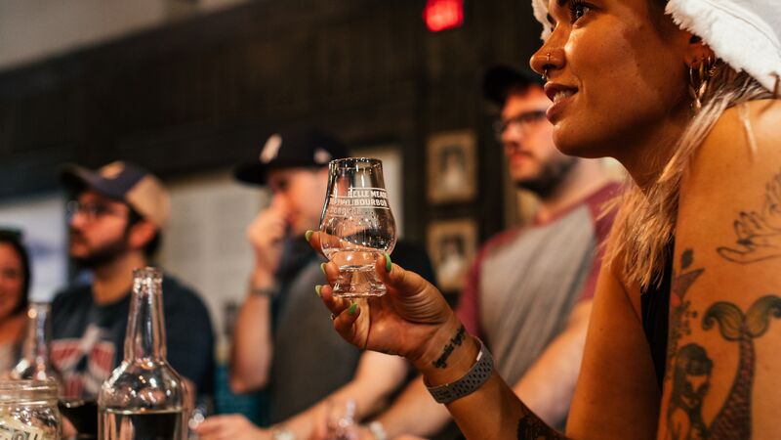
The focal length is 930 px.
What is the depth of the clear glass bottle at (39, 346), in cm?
193.6
